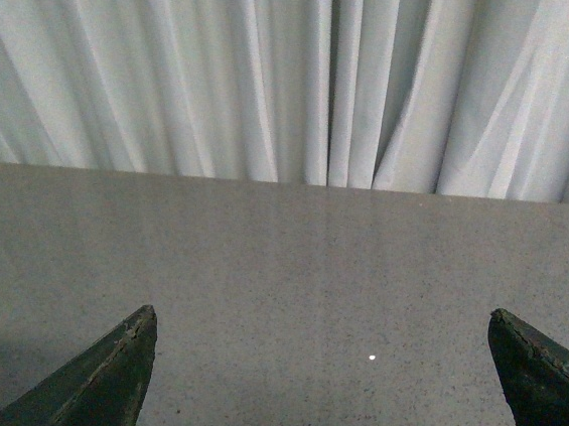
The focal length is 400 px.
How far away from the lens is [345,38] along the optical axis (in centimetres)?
53.7

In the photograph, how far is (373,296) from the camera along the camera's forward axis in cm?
45.0

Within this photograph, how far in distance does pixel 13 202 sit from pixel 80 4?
33.8 centimetres

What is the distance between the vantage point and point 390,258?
510 millimetres

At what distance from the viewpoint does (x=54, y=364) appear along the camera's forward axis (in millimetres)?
385

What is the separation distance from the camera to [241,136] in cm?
69.2

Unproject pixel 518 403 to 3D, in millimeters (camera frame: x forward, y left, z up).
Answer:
(85, -51, -42)

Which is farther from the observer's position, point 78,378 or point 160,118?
point 160,118

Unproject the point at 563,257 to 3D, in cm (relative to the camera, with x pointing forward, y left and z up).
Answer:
(49.4, -35.2, -5.6)

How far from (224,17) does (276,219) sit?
0.30m

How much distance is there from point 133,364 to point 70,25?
2.344ft

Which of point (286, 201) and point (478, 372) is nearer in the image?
point (478, 372)

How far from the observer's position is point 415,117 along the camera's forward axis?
0.59m

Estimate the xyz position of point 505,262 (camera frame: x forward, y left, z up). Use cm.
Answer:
(49.1, -27.5, -6.2)

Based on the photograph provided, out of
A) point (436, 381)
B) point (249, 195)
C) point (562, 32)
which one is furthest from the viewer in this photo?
point (249, 195)

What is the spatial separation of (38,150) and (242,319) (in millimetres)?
633

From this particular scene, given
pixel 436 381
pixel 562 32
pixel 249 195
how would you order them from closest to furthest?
pixel 436 381 → pixel 562 32 → pixel 249 195

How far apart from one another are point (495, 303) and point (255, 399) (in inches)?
10.96

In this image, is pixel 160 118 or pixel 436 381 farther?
pixel 160 118

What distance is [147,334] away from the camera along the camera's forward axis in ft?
0.30

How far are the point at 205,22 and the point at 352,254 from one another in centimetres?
40.6

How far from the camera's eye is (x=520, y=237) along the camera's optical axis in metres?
0.54

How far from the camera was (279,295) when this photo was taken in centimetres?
45.8
